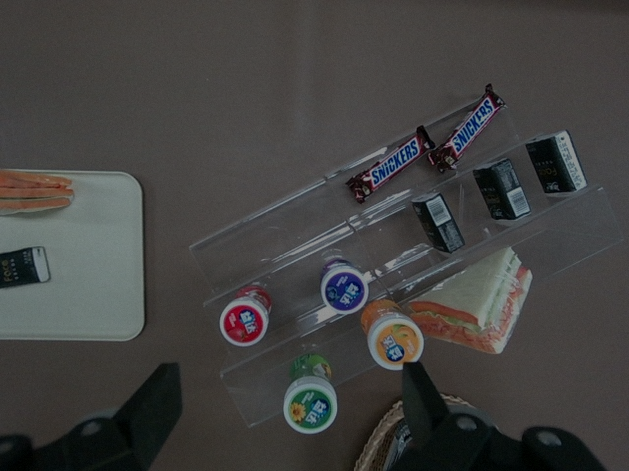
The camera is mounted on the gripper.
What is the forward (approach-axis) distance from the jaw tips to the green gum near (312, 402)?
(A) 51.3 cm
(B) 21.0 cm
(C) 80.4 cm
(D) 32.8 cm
(B)
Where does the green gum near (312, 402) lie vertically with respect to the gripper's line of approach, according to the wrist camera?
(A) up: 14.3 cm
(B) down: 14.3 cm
(B)
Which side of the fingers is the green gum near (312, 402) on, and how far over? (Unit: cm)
Right: 0.2 cm
